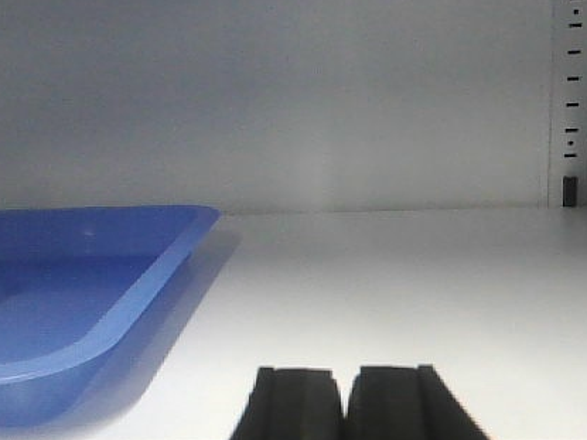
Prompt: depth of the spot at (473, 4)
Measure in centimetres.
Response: Roughly 54.1 cm.

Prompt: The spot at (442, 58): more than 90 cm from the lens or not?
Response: no

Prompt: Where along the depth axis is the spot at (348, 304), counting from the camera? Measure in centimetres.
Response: Depth: 37.7 cm.

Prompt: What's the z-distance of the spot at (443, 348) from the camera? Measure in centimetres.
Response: The camera is 31.5 cm from the spot at (443, 348).

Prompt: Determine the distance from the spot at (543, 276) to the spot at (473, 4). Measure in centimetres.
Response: Somewhere around 24.7 cm.

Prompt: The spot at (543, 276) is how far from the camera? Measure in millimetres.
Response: 397 mm, roughly.

